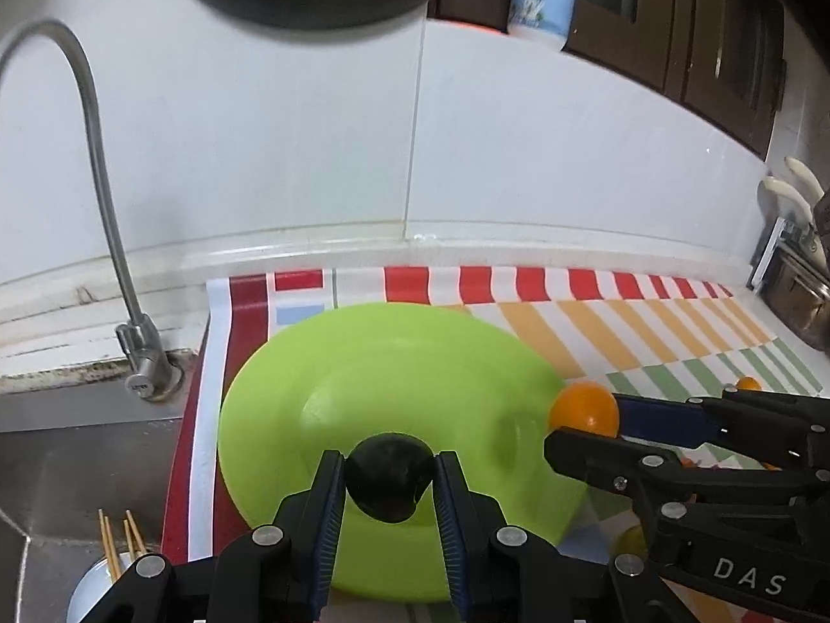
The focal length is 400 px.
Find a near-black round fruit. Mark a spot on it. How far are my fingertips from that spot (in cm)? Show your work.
Where the fingertips would meet: pixel (387, 465), depth ~ 13.1 cm
Near-black round fruit: pixel (390, 483), depth ~ 11.3 cm
Forward = object depth - fingertip depth = 11.3 - 13.1 = -1.8 cm
Right of the fingertips ~ 0.1 cm
Down from the fingertips ~ 0.1 cm
Distance = sqrt(forward**2 + right**2 + down**2) = sqrt((-1.8)**2 + 0.1**2 + 0.1**2) = 1.8 cm
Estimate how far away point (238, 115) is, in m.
0.24
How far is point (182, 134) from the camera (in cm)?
23.7
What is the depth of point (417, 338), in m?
0.29
